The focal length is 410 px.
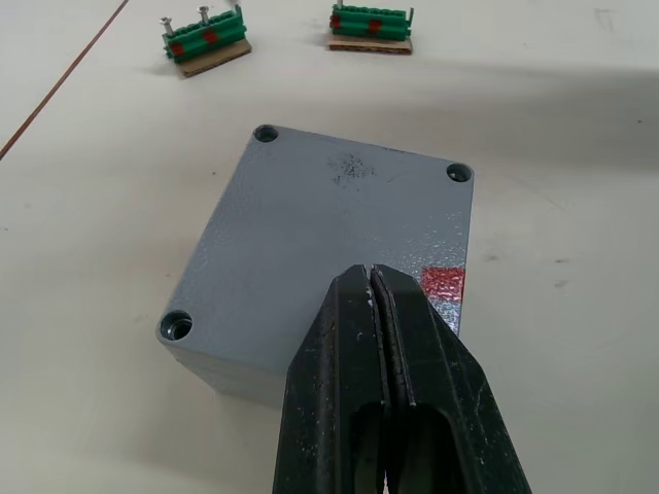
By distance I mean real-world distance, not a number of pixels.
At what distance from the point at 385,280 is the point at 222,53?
0.646 ft

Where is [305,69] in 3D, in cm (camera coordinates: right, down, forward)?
(-1.3, -9.9, 22.9)

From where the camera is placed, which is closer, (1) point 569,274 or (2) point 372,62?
(1) point 569,274

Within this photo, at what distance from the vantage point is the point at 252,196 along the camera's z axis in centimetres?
11.6

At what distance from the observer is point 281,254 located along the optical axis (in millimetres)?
106

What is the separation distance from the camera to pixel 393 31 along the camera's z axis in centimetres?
23.3

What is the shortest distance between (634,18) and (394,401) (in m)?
0.333

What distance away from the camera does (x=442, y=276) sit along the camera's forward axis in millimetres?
104

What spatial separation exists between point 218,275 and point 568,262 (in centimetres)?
14.3

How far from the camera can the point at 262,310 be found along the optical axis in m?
0.098

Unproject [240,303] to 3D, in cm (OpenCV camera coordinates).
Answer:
(-2.2, 1.4, 9.9)

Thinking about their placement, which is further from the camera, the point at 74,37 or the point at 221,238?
the point at 74,37

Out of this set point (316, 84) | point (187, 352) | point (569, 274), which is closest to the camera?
point (187, 352)

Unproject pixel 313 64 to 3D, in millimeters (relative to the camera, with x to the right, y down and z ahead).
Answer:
(-9, -103, 232)

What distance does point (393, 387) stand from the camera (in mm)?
62

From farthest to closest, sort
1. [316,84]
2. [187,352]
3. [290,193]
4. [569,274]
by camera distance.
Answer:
[316,84]
[569,274]
[290,193]
[187,352]

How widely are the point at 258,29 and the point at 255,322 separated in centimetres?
21.5

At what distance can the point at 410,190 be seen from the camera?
4.65 inches

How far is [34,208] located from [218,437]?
132 millimetres

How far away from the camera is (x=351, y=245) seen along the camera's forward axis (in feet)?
0.355

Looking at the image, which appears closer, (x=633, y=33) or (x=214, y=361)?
(x=214, y=361)

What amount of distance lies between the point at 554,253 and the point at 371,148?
98 mm

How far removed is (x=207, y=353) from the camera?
92 mm
